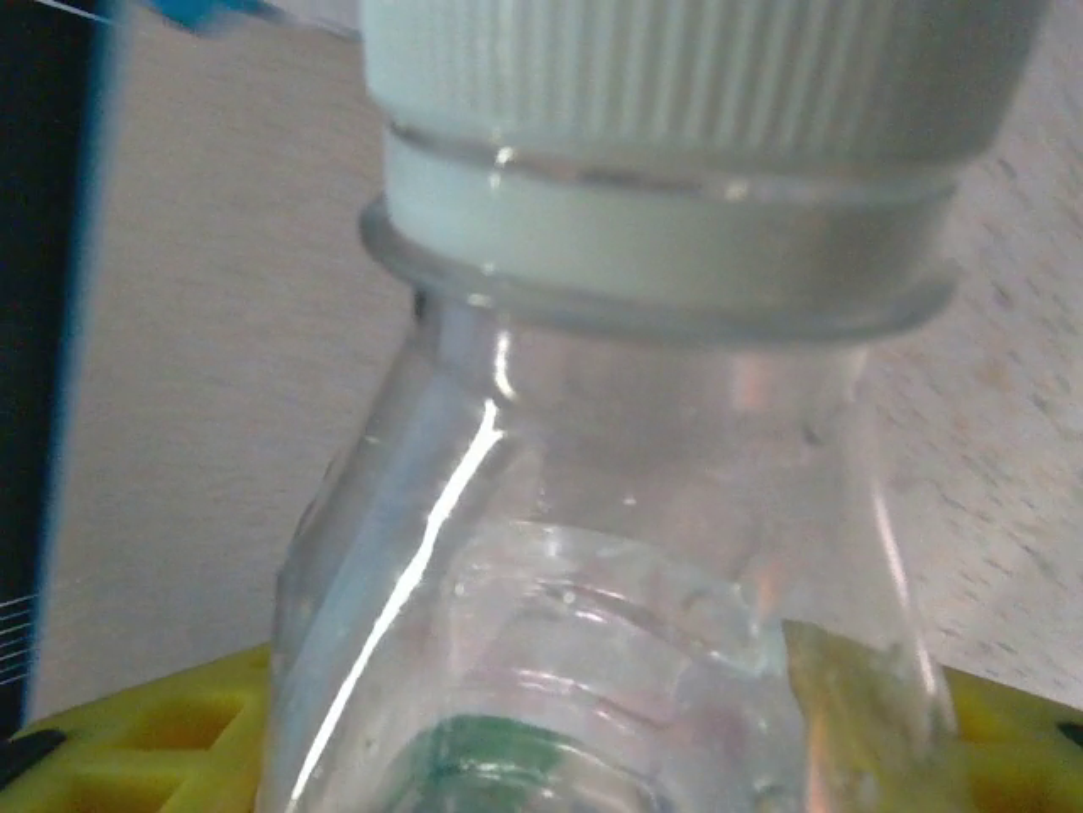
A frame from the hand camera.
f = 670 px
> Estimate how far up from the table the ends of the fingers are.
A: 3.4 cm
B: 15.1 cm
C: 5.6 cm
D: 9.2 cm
B
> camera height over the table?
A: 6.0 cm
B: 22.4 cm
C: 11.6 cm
B
